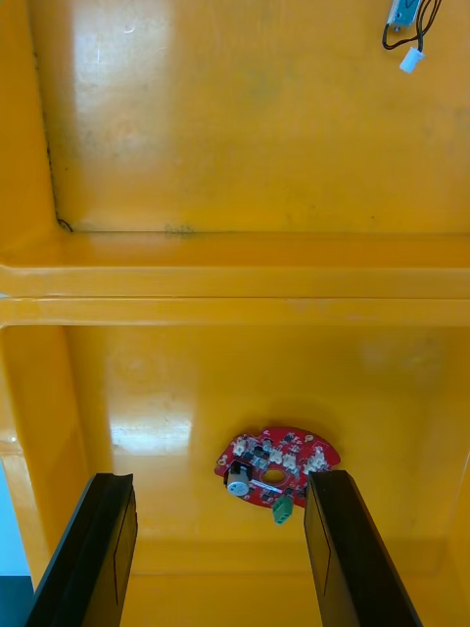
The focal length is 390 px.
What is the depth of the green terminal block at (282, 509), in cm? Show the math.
Actual size ~ 2.0 cm
Opposite edges: (282, 497), (282, 523)
Size in pixels = 523 - 497 = 26 px
Distance = focal length * actual size / size in pixels = 390 * 2.0 / 26 = 30.0 cm
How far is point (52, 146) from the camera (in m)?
0.22
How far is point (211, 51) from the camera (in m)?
0.20
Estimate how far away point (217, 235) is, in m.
0.23
